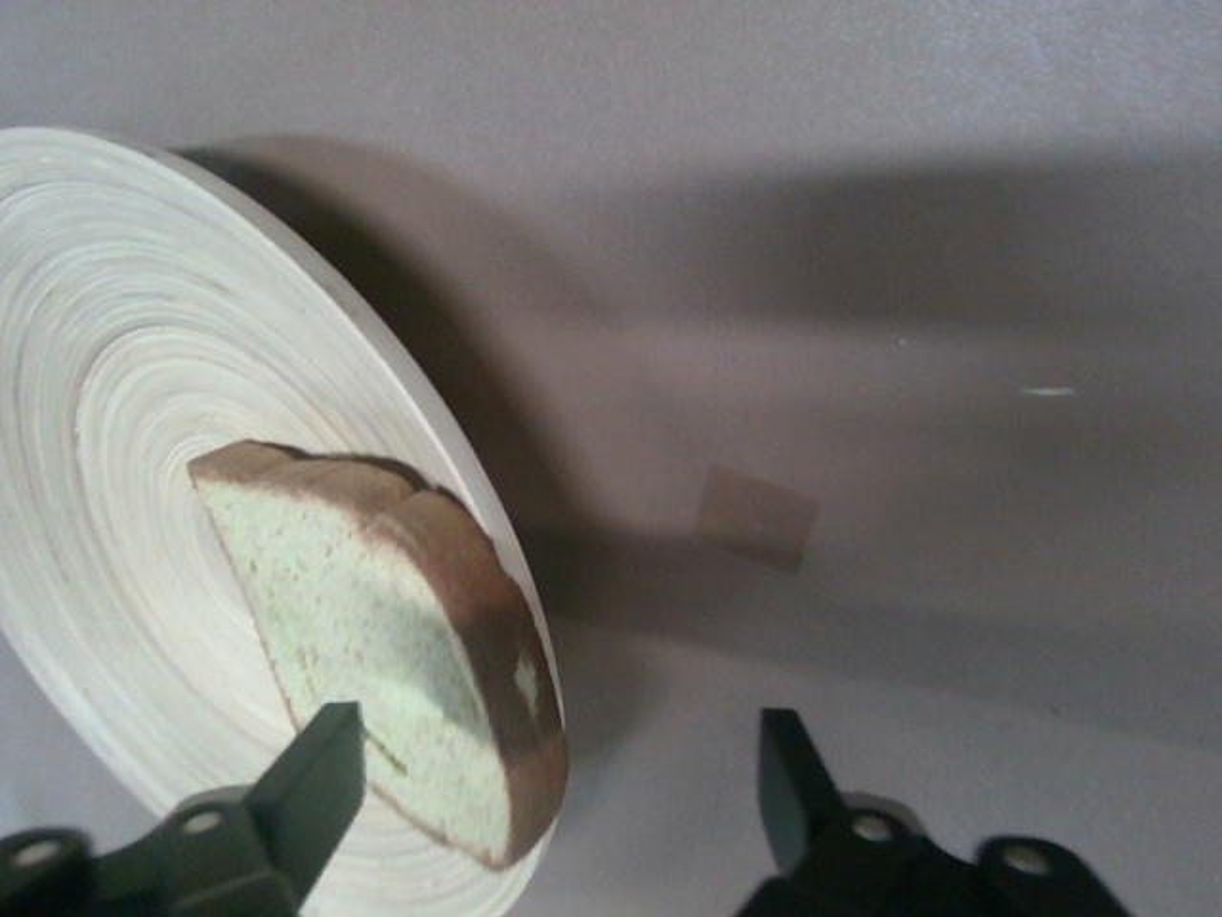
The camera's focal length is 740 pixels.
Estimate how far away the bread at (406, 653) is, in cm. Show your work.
Actual size ≈ 11.3 cm
Edges: (325, 460), (497, 868)
Size in the image = sqrt((497 - 325)^2 + (868 - 460)^2) = 443 px
Distance from the camera = focal length * actual size / size in the image = 740 * 11.3 / 443 = 18.9 cm
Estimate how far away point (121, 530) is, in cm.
30.2
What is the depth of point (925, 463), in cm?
16.7
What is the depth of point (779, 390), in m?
0.175
